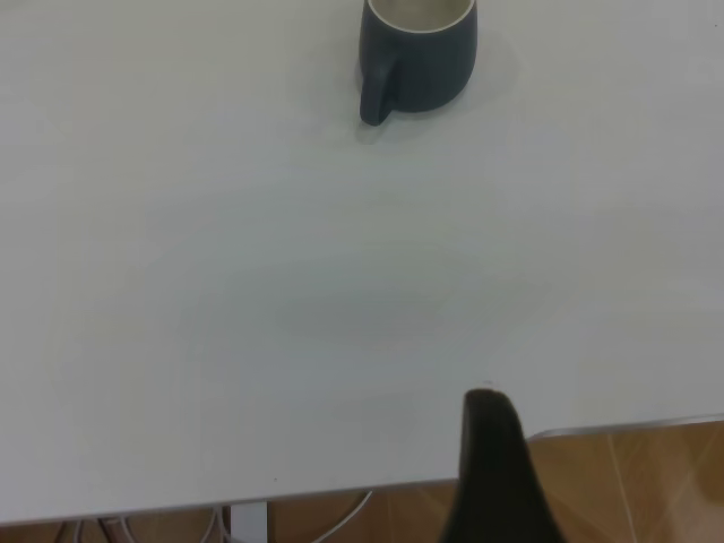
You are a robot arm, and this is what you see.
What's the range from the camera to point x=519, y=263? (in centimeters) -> I'd say 48.6 cm.
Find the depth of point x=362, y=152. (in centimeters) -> It's 52.6 cm away.
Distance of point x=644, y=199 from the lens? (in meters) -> Roughly 0.503 m from the viewpoint.
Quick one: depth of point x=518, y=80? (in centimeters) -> Roughly 54.8 cm from the viewpoint.
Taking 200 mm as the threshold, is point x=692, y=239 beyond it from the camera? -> Yes
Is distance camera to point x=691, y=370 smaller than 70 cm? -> Yes
